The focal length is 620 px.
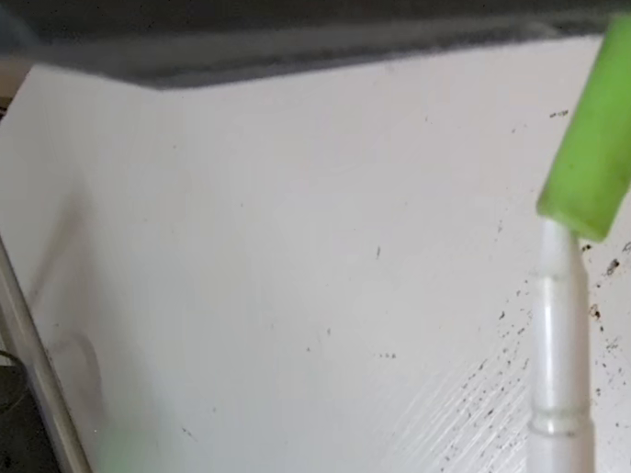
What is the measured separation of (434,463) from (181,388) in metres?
0.127

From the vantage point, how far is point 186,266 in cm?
29.6

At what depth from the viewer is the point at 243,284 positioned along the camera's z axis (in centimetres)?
27.0

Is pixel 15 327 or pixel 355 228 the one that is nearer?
pixel 355 228

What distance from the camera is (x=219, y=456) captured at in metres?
0.262

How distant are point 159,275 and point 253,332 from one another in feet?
0.211

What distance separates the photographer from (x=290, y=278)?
0.827 ft

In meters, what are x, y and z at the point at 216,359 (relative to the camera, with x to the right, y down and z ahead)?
(-0.035, 0.046, 0.273)

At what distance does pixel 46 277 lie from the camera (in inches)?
14.66

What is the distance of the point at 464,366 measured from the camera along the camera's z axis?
19.1 cm

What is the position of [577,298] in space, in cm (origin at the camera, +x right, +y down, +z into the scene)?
(3.7, 0.8, 8.3)

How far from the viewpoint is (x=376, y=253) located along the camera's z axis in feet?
0.739

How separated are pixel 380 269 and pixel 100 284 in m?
0.163

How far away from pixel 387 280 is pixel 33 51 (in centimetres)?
16.8

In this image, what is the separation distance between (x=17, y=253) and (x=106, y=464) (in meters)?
0.131

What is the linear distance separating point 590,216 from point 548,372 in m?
0.022

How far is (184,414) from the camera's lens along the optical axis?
0.920ft

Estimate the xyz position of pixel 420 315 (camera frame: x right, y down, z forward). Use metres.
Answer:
(0.034, 0.024, 0.207)

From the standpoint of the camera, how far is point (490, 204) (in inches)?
7.68
